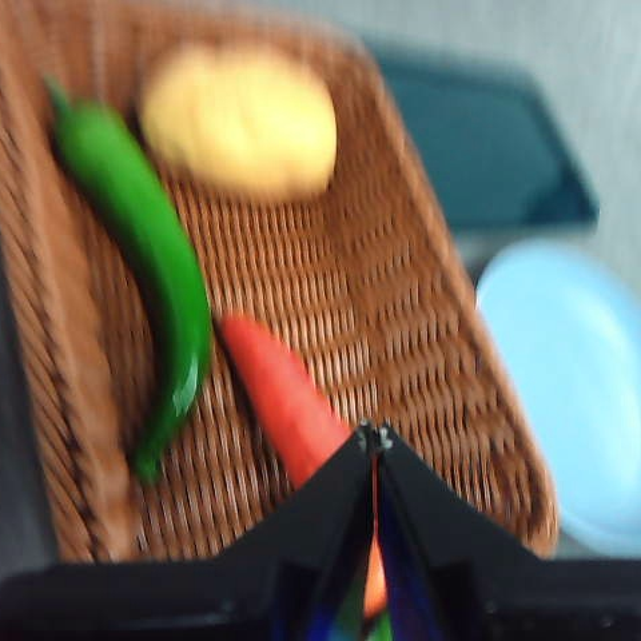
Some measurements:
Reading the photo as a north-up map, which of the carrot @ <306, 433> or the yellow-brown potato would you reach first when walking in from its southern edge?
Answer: The carrot.
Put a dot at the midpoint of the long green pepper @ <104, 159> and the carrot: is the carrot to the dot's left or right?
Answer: Right.
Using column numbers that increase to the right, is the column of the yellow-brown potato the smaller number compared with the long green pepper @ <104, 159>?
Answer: No.
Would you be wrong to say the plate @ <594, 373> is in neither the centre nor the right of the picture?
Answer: Yes.
